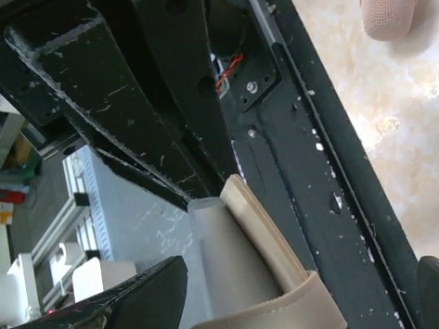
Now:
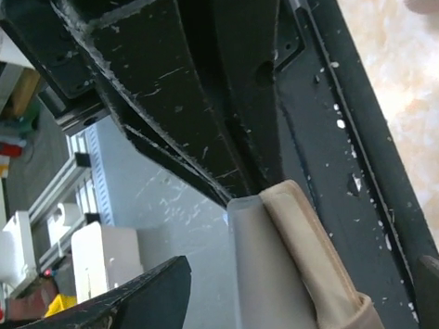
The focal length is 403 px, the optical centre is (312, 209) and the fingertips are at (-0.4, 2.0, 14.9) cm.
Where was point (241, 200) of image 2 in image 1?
[201, 201]
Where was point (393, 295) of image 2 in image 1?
[378, 305]
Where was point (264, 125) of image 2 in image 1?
[214, 132]
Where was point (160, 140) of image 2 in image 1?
[128, 158]
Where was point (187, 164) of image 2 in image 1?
[154, 178]
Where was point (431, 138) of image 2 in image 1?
[402, 153]
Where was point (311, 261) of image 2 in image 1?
[269, 249]
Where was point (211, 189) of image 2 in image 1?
[181, 200]
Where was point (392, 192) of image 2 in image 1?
[372, 207]
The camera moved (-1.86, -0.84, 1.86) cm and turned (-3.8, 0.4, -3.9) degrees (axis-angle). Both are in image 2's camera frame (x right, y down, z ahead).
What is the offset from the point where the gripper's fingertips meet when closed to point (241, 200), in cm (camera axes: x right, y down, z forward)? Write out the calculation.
In image 1: (201, 201)
Lens distortion: small
With the camera's turn undone = (201, 201) rotated by (3.8, -0.4, 3.9) degrees = (199, 166)
Parallax in x = 199 - 241 = -42 px
Pixels from centre = 199 - 312 = -113 px
Depth = (focal length * move right - pixels from centre * move ahead) / parallax = (403 * (-1.86) - (-113) * 1.86) / (-42) = (-749.58 - (-210.18)) / (-42) = -539.4 / (-42) = 12.8 cm
Right of the camera = (x - centre x) * depth / focal length = (241 - 312) * 12.8 / 403 = -2.3 cm
Down from the camera = (y - centre y) * depth / focal length = (200 - 209) * 12.8 / 403 = -0.3 cm
Offset = (right, down, depth) - fingertips = (-2.3, -0.3, 12.8) - (-0.4, 2.0, 14.9) = (-1.9, -2.3, -2.1) cm
Between the fingers? no
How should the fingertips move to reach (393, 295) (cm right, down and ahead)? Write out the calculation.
In image 1: (378, 305)
Lens distortion: small
With the camera's turn undone = (378, 305) rotated by (3.8, -0.4, 3.9) degrees = (369, 281)
Parallax in x = 369 - 393 = -24 px
Pixels from centre = 369 - 312 = 57 px
Depth = (focal length * move right - pixels from centre * move ahead) / parallax = (403 * (-1.86) - 57 * 1.86) / (-24) = (-749.58 - 106.02) / (-24) = -855.6 / (-24) = 35.6 cm
Right of the camera = (x - centre x) * depth / focal length = (393 - 312) * 35.6 / 403 = 7.2 cm
Down from the camera = (y - centre y) * depth / focal length = (295 - 209) * 35.6 / 403 = 7.6 cm
Offset = (right, down, depth) - fingertips = (7.2, 7.6, 35.6) - (-0.4, 2.0, 14.9) = (7.6, 5.6, 20.7) cm
Between the fingers? no
